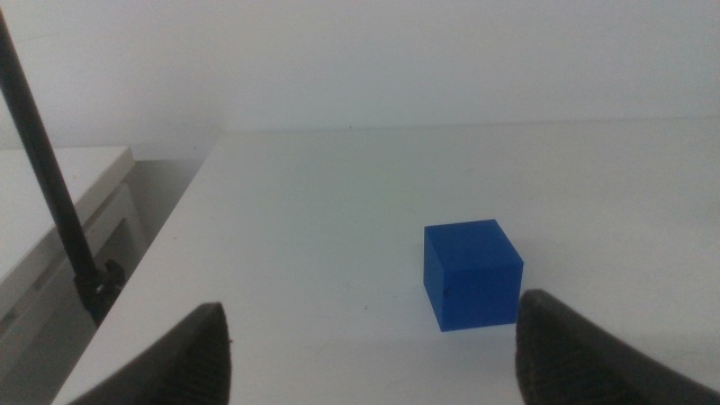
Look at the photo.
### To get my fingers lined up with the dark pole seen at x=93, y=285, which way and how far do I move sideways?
Left by 25.4 cm

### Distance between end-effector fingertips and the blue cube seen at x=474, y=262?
20.1 cm

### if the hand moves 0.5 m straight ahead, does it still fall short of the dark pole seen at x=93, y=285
No

